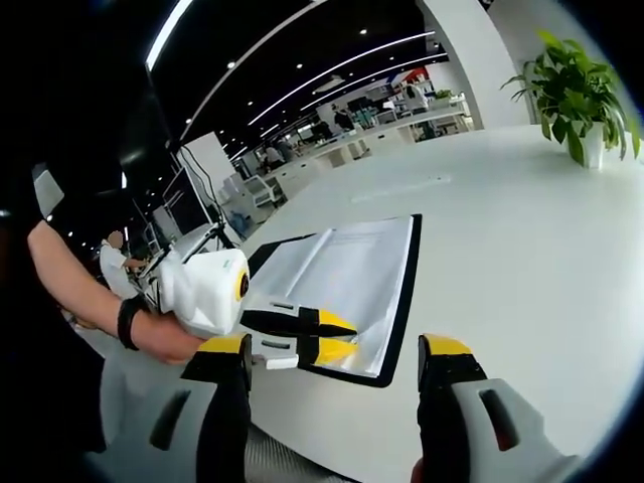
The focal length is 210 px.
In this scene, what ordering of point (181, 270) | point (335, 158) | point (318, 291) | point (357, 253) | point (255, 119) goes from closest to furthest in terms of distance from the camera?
point (181, 270) < point (318, 291) < point (357, 253) < point (335, 158) < point (255, 119)

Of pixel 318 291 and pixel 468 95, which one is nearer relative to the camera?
pixel 318 291

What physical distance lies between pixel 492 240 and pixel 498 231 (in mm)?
25

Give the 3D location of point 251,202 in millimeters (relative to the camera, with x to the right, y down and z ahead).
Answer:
(-1427, -784, 3595)

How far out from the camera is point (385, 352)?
0.645ft

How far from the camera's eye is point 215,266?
0.15 metres

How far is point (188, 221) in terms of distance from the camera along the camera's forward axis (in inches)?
28.02

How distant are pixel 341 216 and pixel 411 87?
4.54m

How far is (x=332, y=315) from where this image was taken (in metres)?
0.23

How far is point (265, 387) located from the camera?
216 mm

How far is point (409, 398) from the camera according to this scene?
0.474ft

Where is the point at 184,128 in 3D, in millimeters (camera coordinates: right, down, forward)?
(-2989, -2423, 3097)

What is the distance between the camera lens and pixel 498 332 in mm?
146

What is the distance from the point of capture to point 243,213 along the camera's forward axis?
3907 millimetres

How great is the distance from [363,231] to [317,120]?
19.061 ft

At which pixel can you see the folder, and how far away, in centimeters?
[403, 293], 25.3 centimeters

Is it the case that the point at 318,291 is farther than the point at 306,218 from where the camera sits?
No

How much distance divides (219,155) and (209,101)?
149.1 centimetres
